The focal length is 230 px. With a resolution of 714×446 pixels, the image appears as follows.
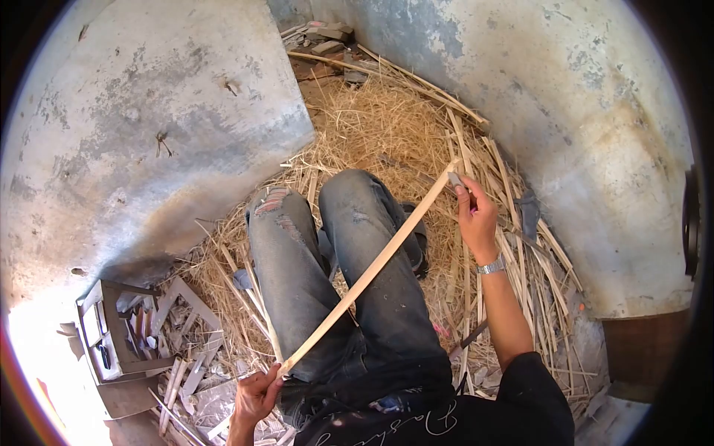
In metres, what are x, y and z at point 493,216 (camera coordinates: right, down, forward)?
(0.252, -0.012, 0.347)

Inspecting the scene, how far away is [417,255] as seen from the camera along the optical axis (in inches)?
24.74

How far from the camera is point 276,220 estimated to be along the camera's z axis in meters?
0.338

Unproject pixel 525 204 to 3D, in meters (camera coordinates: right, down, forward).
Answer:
(0.745, -0.081, 0.760)

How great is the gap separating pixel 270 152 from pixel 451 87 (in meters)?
0.868

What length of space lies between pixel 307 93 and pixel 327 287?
3.641 feet

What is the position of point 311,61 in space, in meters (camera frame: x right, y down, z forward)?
(-0.240, -1.012, 1.164)

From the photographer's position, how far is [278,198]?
0.348m

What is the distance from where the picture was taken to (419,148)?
861mm

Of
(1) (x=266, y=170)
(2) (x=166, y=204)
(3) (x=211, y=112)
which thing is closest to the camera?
(3) (x=211, y=112)

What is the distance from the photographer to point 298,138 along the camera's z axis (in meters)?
0.835

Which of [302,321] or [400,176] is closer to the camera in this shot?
[302,321]

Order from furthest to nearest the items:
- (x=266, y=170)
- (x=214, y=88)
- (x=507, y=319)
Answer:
(x=266, y=170) → (x=214, y=88) → (x=507, y=319)

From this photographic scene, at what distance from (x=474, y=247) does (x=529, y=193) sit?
69.0 cm

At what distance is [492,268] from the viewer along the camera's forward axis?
0.350m

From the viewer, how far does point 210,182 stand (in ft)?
2.390

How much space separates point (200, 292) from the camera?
888 mm

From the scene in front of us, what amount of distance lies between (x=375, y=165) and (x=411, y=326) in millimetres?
679

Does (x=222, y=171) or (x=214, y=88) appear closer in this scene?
(x=214, y=88)

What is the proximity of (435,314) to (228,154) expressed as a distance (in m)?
0.923

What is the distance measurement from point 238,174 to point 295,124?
11.31 inches

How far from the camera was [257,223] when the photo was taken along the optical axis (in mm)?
342
